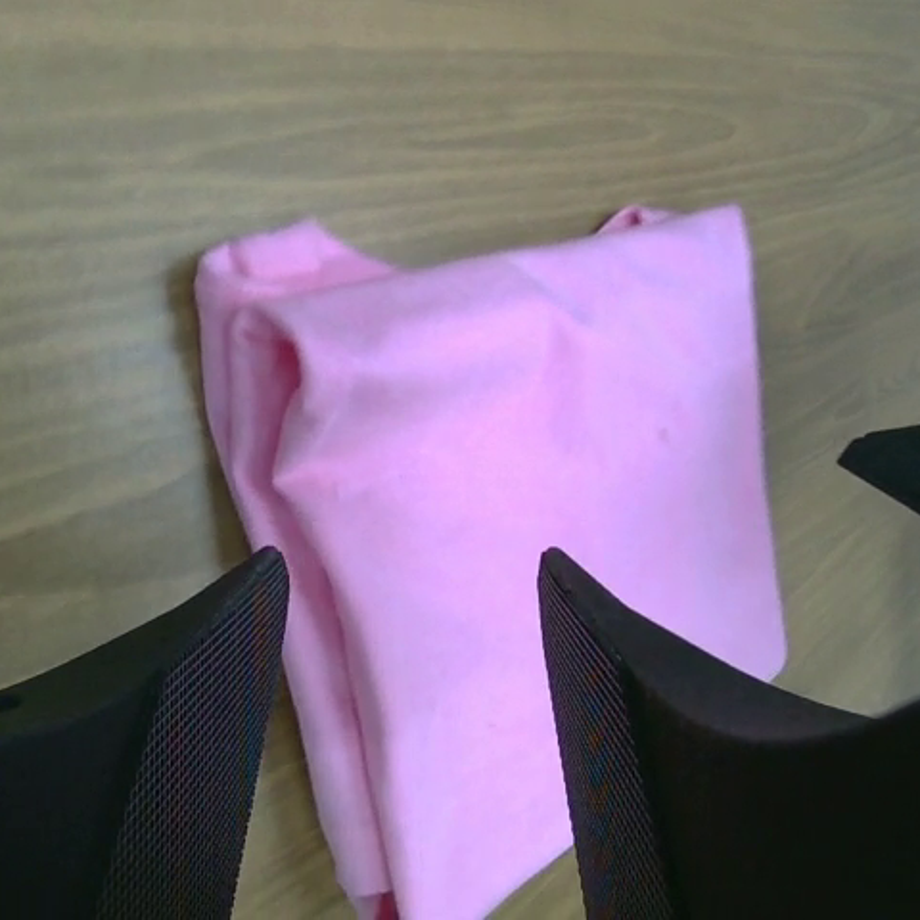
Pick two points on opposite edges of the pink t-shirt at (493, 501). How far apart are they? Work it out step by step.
Physical span ≈ 20.2 cm
Edges: (471, 259), (528, 879)
Span in pixels = √((528 − 471)² + (879 − 259)²) = 623 px
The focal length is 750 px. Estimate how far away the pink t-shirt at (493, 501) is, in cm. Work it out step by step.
Depth = focal length × physical span ÷ span in pixels = 750 × 20.2 ÷ 623 = 24.3 cm
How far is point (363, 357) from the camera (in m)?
0.199
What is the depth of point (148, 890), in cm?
7.9
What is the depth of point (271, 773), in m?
0.230
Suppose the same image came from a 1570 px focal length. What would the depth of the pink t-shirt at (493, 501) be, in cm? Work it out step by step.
Depth = focal length × physical span ÷ span in pixels = 1570 × 20.2 ÷ 623 = 50.9 cm
